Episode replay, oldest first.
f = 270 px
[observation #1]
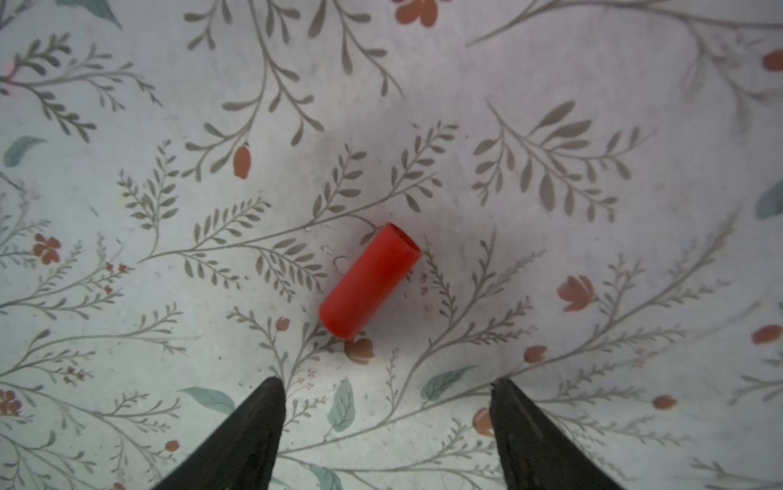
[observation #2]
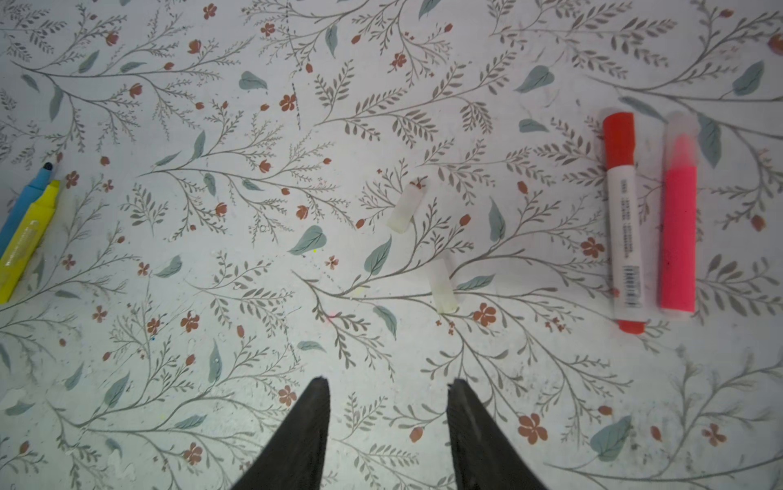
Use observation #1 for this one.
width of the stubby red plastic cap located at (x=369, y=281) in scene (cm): 1.6
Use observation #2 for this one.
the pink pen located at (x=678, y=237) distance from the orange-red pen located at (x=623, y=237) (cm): 3.0
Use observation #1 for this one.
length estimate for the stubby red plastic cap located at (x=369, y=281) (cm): 4.4
